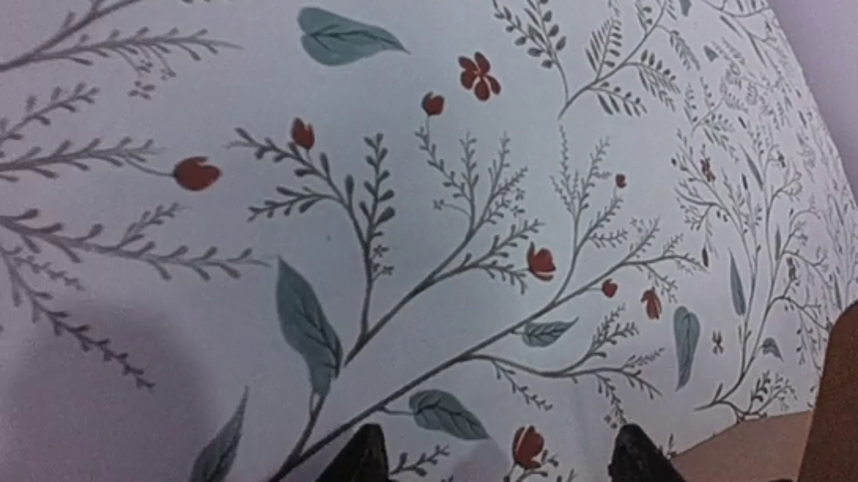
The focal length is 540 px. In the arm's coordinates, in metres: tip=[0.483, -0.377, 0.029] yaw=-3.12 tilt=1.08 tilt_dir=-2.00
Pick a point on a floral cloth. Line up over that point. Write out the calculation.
Floral cloth: at (411, 122)
Where the gripper would land: (426, 449)
Offset right in the picture ≈ -0.010 m
Offset up in the picture ≈ 0.082 m
Picture right, in the arm's axes = (cos(yaw), sin(yaw)) = (cos(-3.12), sin(-3.12)) = (-1.000, -0.022)
Picture up, in the arm's axes = (-sin(yaw), cos(yaw)) = (0.022, -1.000)
Move = offset right × picture right + offset up × picture up = -0.010 × (-1.000, -0.022) + 0.082 × (0.022, -1.000) = (0.012, -0.082) m
Goal = tip + move = (0.483, -0.377) + (0.012, -0.082) = (0.495, -0.459) m
Length of the move = √(0.012² + (-0.082)²) = 0.083 m
Lined up to begin with (within 0.02 m)? 0.083 ≥ 0.02, so no
